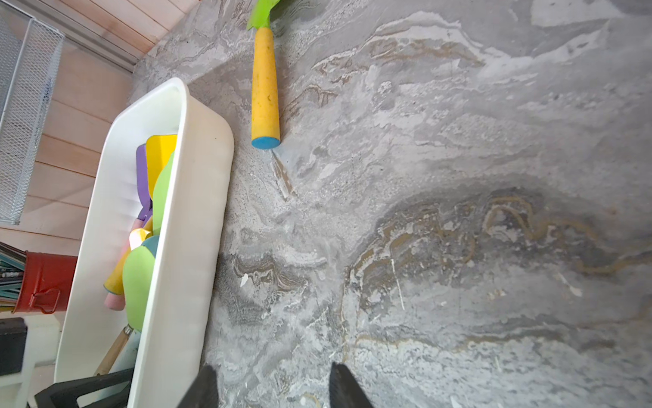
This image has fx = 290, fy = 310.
* **lens-to-yellow handle located at (265,83) distance:** 0.25 m
* **pixel (269,357) z distance from camera:** 0.22 m
* **distance camera to the box located at (184,230):** 0.22 m
